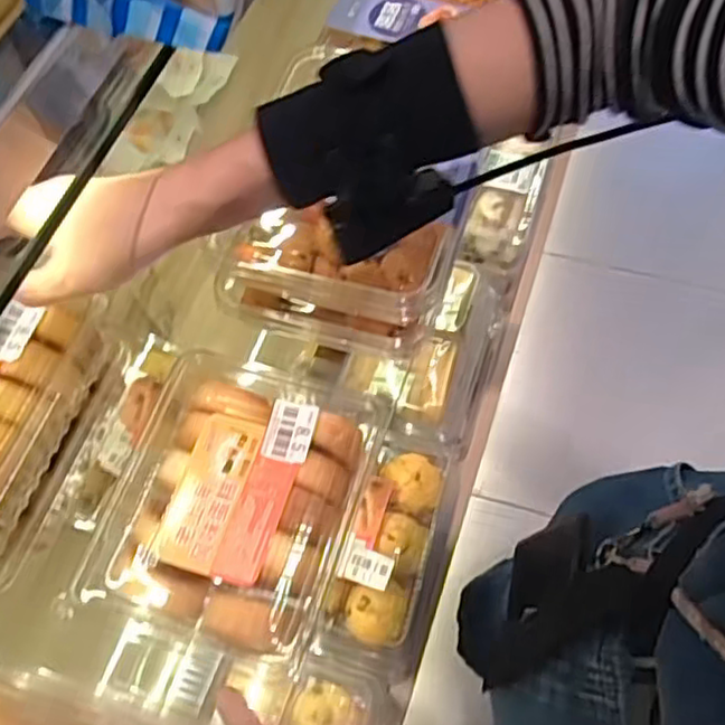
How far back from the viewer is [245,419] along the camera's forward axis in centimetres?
49.5

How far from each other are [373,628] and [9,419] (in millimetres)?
383

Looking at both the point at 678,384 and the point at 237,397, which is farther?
the point at 678,384

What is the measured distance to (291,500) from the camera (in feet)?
1.55

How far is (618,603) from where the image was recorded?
1.471 feet

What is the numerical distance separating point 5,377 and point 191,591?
0.17 meters

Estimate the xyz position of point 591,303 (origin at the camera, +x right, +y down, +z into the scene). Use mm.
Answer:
(533, -137, 1739)

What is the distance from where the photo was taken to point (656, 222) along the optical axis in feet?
5.24

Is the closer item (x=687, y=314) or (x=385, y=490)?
(x=385, y=490)

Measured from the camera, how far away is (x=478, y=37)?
330mm

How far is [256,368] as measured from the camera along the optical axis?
51.4cm

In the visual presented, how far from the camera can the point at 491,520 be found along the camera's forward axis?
1.46m

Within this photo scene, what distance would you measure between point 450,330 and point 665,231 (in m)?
0.99

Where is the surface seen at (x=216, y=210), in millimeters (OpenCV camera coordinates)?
(-68, -71, 347)

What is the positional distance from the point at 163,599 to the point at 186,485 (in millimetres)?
71

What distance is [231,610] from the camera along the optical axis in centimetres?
44.1

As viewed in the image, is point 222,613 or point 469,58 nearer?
point 469,58

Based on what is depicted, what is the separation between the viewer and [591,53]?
1.042 ft

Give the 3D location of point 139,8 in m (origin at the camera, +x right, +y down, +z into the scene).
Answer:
(-0.092, -0.145, 0.306)

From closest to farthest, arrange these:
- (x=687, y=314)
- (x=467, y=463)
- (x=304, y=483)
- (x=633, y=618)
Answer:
(x=633, y=618) → (x=304, y=483) → (x=467, y=463) → (x=687, y=314)

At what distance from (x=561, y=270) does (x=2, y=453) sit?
1489 mm

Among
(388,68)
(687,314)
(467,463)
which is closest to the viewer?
(388,68)

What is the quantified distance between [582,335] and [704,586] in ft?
4.68
